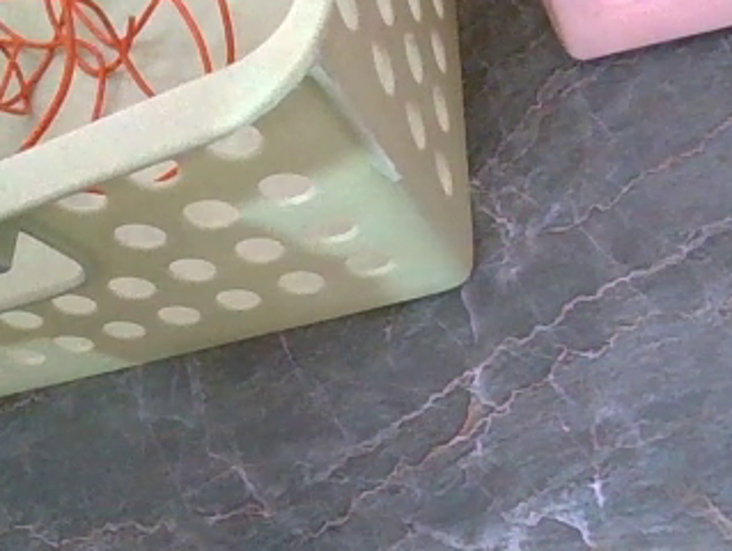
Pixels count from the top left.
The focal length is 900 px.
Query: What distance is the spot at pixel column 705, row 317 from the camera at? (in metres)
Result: 0.161 metres
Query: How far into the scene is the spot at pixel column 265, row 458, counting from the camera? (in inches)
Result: 7.4 inches
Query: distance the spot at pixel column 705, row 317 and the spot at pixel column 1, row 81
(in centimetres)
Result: 23.4 centimetres
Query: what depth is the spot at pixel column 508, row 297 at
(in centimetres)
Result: 18.0 centimetres
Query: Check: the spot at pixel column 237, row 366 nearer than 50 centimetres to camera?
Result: Yes
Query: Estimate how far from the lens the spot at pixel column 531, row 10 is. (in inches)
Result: 8.3 inches
